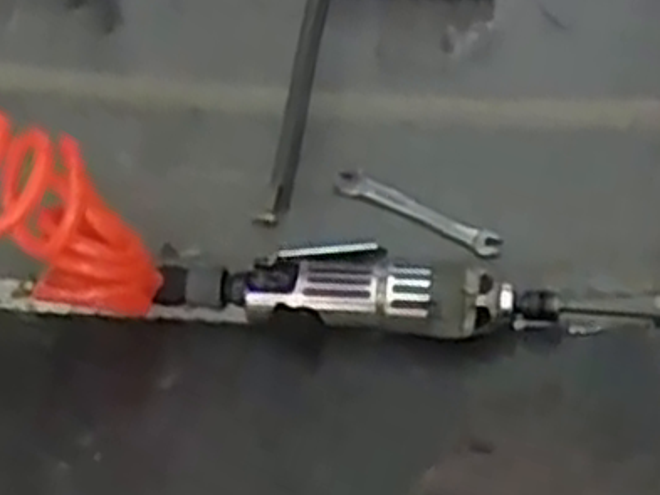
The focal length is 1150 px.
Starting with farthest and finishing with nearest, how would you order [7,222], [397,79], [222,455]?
[397,79] → [222,455] → [7,222]

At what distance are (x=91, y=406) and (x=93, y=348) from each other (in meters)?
0.045

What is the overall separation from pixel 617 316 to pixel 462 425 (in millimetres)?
137

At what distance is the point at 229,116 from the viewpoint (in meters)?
0.861

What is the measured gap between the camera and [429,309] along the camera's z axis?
2.182ft

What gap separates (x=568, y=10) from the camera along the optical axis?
35.79 inches

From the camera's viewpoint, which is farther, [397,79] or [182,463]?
[397,79]

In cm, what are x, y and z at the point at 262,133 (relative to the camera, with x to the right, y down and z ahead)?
(-4.8, -8.3, 83.6)

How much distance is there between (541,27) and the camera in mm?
919

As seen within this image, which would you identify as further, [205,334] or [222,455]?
[205,334]

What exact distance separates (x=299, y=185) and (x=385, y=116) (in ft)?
0.332

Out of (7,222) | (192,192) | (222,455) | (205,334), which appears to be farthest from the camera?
(192,192)

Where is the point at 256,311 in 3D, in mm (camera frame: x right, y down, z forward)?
(-44, 38, 700)

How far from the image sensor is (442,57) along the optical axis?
35.30 inches

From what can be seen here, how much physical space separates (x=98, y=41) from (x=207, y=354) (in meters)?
0.345

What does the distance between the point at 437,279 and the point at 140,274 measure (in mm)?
168

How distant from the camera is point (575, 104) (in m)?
0.826

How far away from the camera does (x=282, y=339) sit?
701mm

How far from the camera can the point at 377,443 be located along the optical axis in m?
0.621

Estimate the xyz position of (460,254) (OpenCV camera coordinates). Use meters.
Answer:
(0.085, 0.004, 0.744)

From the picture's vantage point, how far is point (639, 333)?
0.673 meters

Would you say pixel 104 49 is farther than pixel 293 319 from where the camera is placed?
Yes

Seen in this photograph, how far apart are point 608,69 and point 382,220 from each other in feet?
0.839
